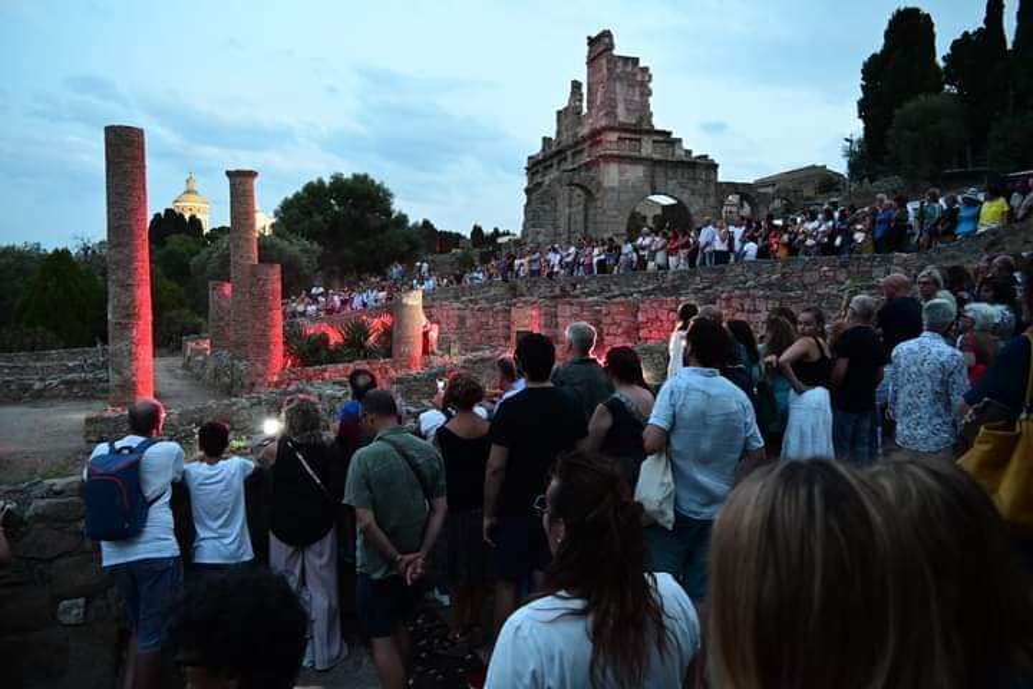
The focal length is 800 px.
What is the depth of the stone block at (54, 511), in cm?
514.5
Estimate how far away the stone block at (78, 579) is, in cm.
514.5
